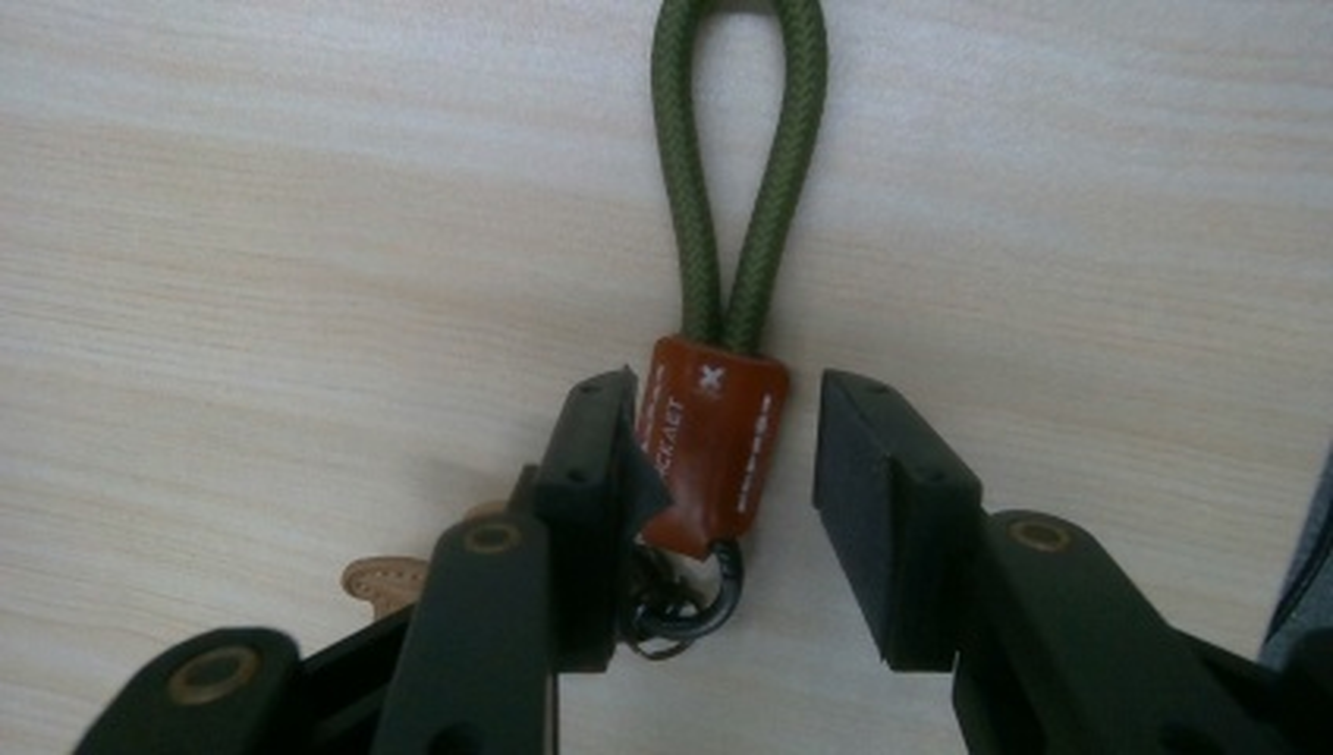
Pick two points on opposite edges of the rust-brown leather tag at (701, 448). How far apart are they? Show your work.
Physical size ≈ 3.8 cm
Edge pixels: (675, 552), (725, 354)
Apparent size = sqrt((725 - 675)^2 + (552 - 354)^2) = 204 px
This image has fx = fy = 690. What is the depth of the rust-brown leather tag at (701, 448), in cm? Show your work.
Distance from the camera = focal length * physical size / apparent size = 690 * 3.8 / 204 = 12.9 cm
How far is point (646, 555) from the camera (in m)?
0.126
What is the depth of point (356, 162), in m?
0.135
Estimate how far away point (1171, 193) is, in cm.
11.4
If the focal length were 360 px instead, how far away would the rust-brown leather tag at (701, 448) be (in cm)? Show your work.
Distance from the camera = focal length * physical size / apparent size = 360 * 3.8 / 204 = 6.7 cm
